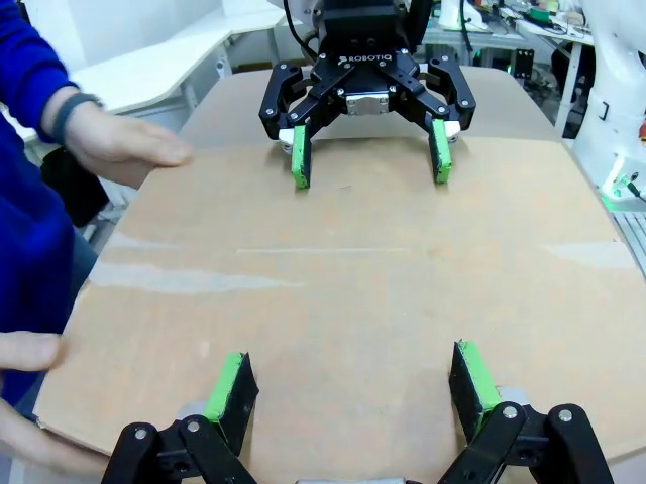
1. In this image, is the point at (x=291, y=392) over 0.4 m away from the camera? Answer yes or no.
no
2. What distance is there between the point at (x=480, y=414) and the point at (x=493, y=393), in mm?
Somewhere around 8 mm.
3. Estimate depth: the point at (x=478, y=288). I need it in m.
Depth: 0.180 m.
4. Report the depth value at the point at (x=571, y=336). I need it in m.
About 0.151 m.
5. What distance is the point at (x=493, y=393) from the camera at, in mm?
Somewhere near 107 mm.
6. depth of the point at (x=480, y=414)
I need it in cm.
It's about 10.4 cm away.
